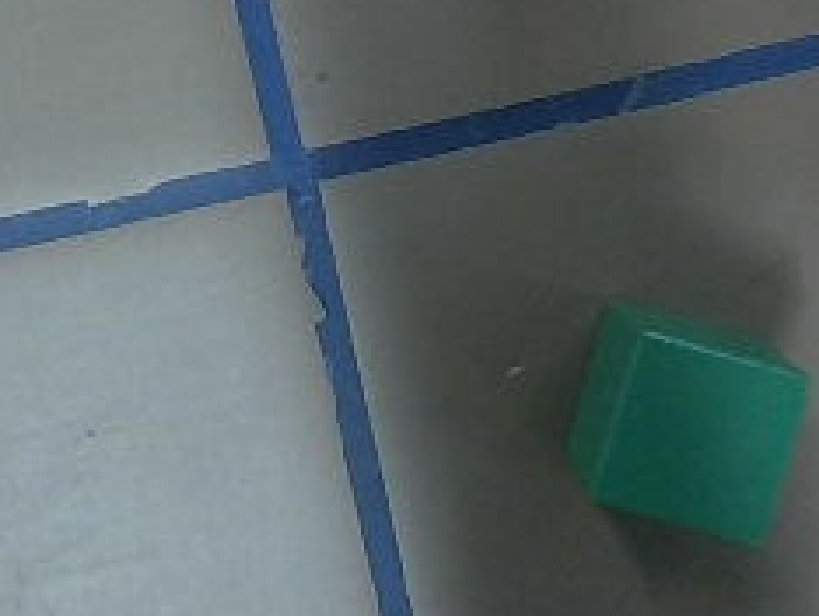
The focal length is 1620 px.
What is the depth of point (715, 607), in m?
0.493
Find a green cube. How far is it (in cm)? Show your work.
Position in the image: (687, 432)
Edges: (581, 395), (794, 453)
Size in the image = √((794 − 581)² + (453 − 395)²) = 221 px
Actual size ≈ 6.0 cm
Depth = focal length × actual size / size in the image = 1620 × 6.0 / 221 = 44.0 cm
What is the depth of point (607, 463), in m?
0.440
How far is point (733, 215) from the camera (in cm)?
48.5
